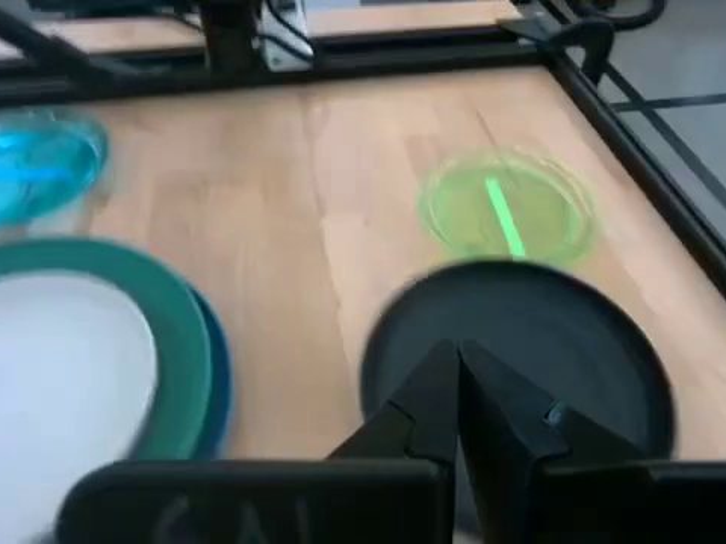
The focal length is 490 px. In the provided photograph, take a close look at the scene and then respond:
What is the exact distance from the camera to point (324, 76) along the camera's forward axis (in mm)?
550

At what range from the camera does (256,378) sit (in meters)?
0.33

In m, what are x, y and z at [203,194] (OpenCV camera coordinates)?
(-0.139, -0.068, 0.442)

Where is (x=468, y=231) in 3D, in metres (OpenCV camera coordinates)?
(0.090, -0.034, 0.408)

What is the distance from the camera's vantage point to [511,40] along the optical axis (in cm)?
59.1

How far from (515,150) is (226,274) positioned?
0.979 ft

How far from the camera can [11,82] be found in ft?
1.71

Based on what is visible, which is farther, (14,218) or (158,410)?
(14,218)

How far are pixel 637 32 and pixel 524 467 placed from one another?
123.08 inches

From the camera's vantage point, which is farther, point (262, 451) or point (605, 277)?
point (605, 277)

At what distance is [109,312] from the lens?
0.32 m

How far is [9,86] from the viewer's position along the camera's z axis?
51.6 centimetres

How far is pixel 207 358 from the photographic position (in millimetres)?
291

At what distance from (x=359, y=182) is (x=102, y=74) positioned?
0.29 m

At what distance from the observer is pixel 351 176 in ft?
1.49

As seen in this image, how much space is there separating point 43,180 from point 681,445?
0.54 meters

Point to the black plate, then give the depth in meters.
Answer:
(540,348), 0.327 meters

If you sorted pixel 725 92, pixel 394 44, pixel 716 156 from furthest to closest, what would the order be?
1. pixel 725 92
2. pixel 716 156
3. pixel 394 44
